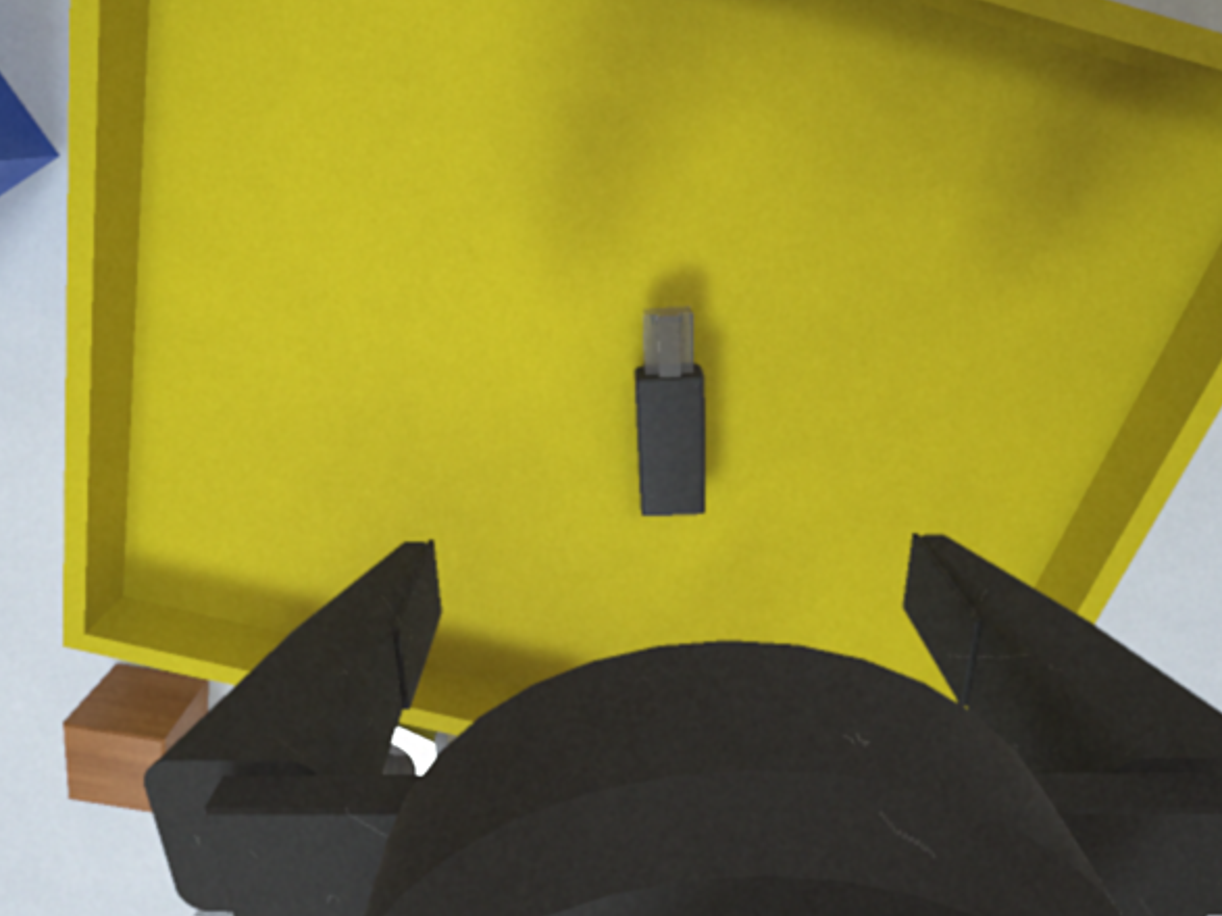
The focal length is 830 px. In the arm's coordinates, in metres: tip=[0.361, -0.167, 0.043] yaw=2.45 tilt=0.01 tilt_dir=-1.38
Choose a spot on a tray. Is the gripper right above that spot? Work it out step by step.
Tray: pixel (492, 244)
Going straight down, the gripper lands at: (656, 464)
Gap right in the image ≈ -0.038 m
Gap up in the image ≈ 0.053 m
Image right, in the arm's axes = (cos(yaw), sin(yaw)) = (cos(2.45), sin(2.45)) = (-0.770, 0.638)
Image up, in the arm's axes = (-sin(yaw), cos(yaw)) = (-0.638, -0.770)
Move = gap right * image right + gap up * image up = -0.038 * (-0.770, 0.638) + 0.053 * (-0.638, -0.770) = (-0.005, -0.065) m
Goal = tip + move = (0.361, -0.167) + (-0.005, -0.065) = (0.356, -0.232) m
Distance to move = sqrt((-0.005)^2 + (-0.065)^2) = 0.065 m
Lined up (within 0.02 m)? 0.065 >= 0.02, so no
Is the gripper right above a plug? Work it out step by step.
Plug: pixel (671, 417)
Going straight down, the gripper lands at: (656, 464)
Gap right in the image ≈ 0.004 m
Gap up in the image ≈ 0.012 m
Image right, in the arm's axes = (cos(yaw), sin(yaw)) = (cos(2.45), sin(2.45)) = (-0.770, 0.638)
Image up, in the arm's axes = (-sin(yaw), cos(yaw)) = (-0.638, -0.770)
Move = gap right * image right + gap up * image up = 0.004 * (-0.770, 0.638) + 0.012 * (-0.638, -0.770) = (-0.011, -0.007) m
Goal = tip + move = (0.361, -0.167) + (-0.011, -0.007) = (0.350, -0.174) m
Distance to move = sqrt((-0.011)^2 + (-0.007)^2) = 0.013 m
Lined up (within 0.02 m)? 0.013 < 0.02, so yes
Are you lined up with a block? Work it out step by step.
Block: pixel (128, 731)
Going straight down, the gripper lands at: (656, 464)
Gap right in the image ≈ -0.146 m
Gap up in the image ≈ -0.073 m
Image right, in the arm's axes = (cos(yaw), sin(yaw)) = (cos(2.45), sin(2.45)) = (-0.770, 0.638)
Image up, in the arm's axes = (-sin(yaw), cos(yaw)) = (-0.638, -0.770)
Move = gap right * image right + gap up * image up = -0.146 * (-0.770, 0.638) + (-0.073) * (-0.638, -0.770) = (0.159, -0.037) m
Goal = tip + move = (0.361, -0.167) + (0.159, -0.037) = (0.520, -0.204) m
Distance to move = sqrt(0.159^2 + (-0.037)^2) = 0.163 m
Lined up (within 0.02 m)? 0.163 >= 0.02, so no
